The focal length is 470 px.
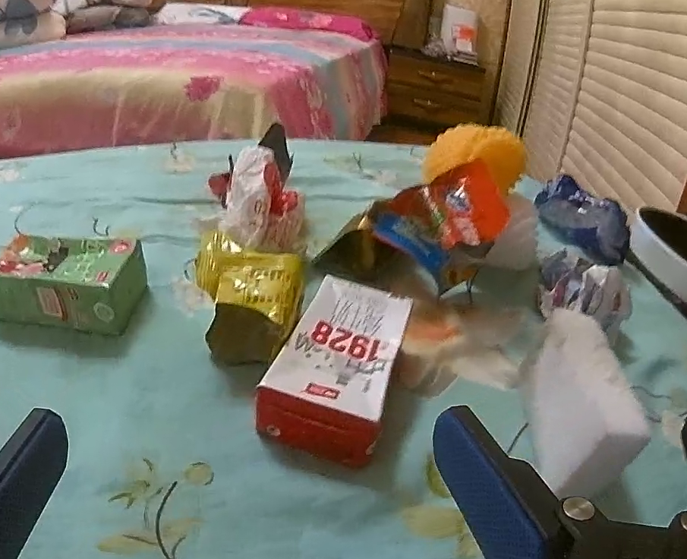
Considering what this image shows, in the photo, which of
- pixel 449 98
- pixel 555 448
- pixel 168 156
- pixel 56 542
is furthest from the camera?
pixel 449 98

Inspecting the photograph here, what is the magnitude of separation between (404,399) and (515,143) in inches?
7.80

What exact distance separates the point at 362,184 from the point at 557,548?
1.077ft

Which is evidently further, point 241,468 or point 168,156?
point 168,156

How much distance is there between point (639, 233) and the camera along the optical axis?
390 mm

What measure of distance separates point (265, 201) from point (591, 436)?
198mm

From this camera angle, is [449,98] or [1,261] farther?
[449,98]

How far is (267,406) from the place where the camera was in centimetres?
18.0

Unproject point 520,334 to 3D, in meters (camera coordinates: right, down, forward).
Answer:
(0.101, 0.030, 0.258)

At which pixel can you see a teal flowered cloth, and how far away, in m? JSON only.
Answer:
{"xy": [170, 519], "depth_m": 0.148}

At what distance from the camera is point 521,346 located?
25.0 centimetres

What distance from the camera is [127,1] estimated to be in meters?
1.301

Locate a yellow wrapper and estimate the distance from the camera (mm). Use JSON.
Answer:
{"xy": [253, 292], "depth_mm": 204}

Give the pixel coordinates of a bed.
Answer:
(155, 87)

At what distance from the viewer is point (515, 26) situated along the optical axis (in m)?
1.895

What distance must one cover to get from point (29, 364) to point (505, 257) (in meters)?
0.285

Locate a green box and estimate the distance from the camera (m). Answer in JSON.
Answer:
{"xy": [61, 283], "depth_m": 0.190}

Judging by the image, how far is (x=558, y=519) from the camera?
0.233 ft

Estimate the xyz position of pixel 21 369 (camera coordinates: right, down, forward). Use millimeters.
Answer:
(-146, 42, 181)

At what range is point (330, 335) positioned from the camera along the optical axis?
0.203 meters

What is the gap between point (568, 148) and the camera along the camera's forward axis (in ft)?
3.842
